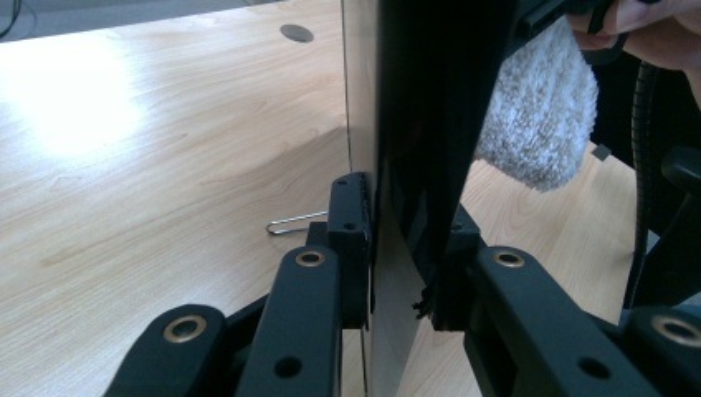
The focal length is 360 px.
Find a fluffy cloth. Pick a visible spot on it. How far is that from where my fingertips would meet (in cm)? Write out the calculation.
Where the fingertips would meet: pixel (382, 204), depth ≈ 11.2 cm
Fluffy cloth: pixel (539, 121), depth ≈ 14.4 cm
Ahead = object depth − fingertip depth = 14.4 − 11.2 = 3.2 cm
Right of the fingertips ≈ 6.7 cm
Down from the fingertips ≈ -3.3 cm
Straight-line distance = √(ahead² + right² + down²) = √(3.2² + 6.7² + (-3.3)²) = 8.1 cm
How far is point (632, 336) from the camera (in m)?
0.060
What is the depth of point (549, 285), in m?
0.067
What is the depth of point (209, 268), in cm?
26.0
